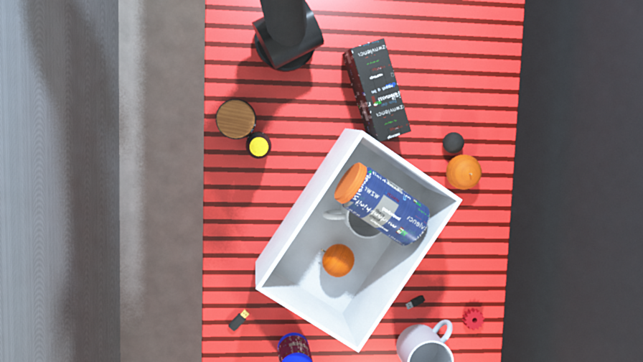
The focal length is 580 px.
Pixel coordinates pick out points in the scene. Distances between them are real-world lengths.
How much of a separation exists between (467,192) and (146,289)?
1222mm

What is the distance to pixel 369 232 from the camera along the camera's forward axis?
104.6cm

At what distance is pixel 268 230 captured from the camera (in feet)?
3.564

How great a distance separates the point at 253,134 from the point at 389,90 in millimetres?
240

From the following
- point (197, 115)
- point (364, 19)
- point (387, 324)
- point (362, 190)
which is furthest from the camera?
point (197, 115)

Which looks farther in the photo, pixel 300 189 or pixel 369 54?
pixel 300 189

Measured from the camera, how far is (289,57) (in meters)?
0.937

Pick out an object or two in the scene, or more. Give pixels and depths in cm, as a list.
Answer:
- ball (453, 142): 106.9 cm
- plug (238, 320): 108.8 cm
- box (376, 90): 98.4 cm
- mug (426, 350): 114.4 cm

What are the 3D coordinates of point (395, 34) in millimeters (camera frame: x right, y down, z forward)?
(137, -270, 1073)

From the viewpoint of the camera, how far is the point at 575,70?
3.579 feet

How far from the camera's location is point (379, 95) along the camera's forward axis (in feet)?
3.234

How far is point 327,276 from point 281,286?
4.76 inches

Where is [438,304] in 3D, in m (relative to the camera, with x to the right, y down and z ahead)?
(0.228, 0.242, 1.141)

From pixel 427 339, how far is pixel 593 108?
50.7 cm

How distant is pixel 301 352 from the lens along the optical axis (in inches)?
40.29

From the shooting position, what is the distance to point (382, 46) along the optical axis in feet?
3.206

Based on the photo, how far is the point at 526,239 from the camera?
4.181ft
